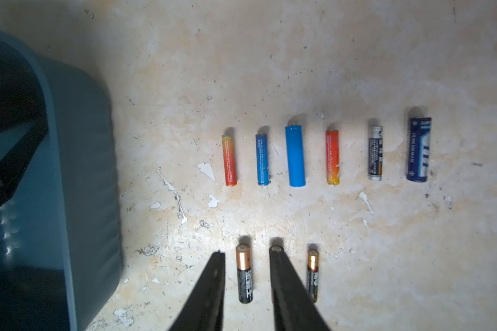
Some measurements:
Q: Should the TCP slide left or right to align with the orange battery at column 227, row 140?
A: Left
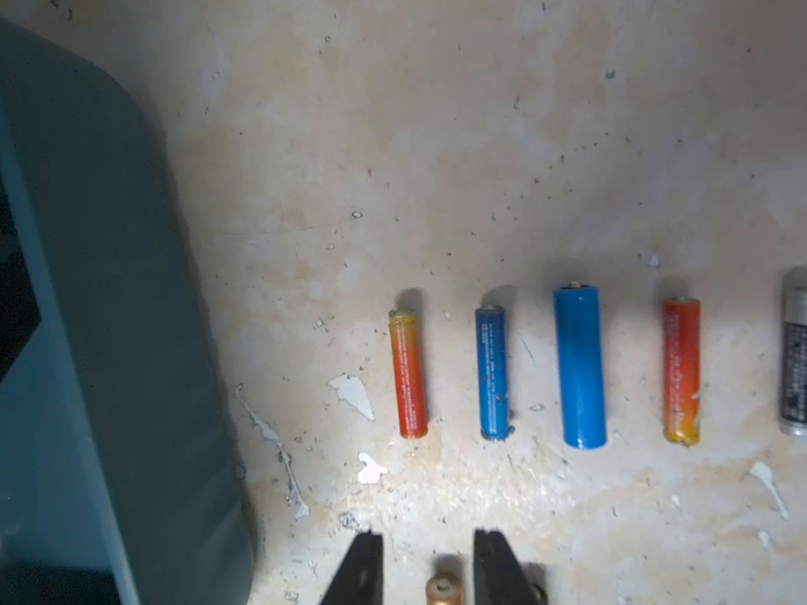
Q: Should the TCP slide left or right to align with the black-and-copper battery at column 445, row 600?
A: Right
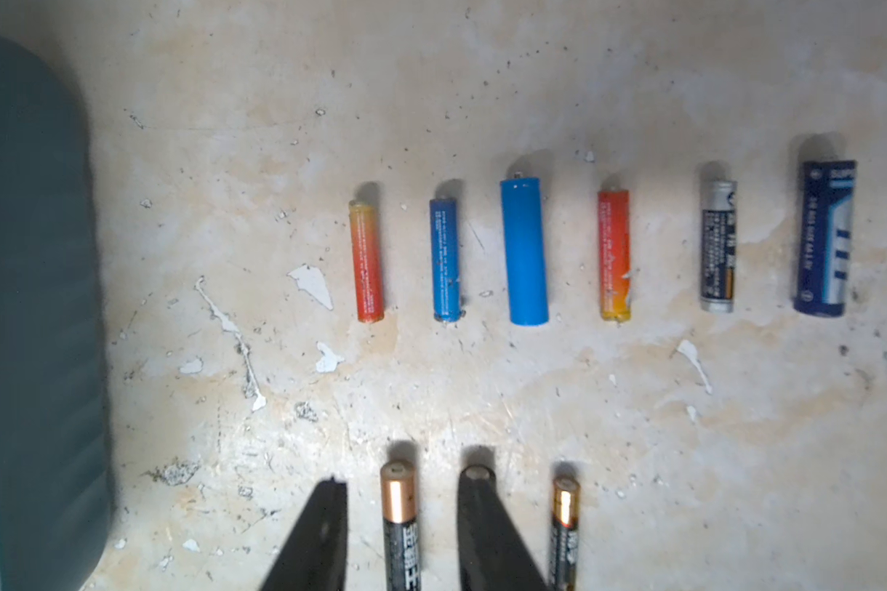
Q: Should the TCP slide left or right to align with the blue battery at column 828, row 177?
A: Right
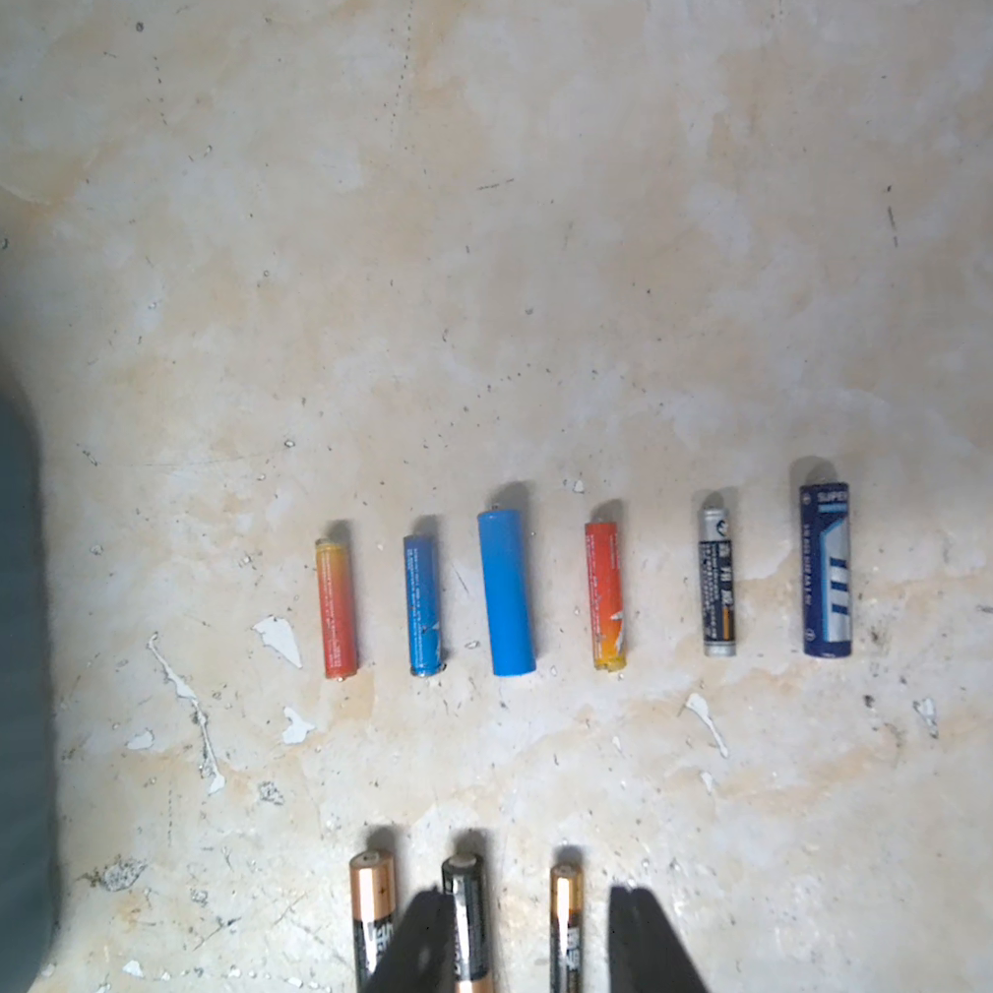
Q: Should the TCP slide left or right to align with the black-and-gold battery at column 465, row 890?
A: Left
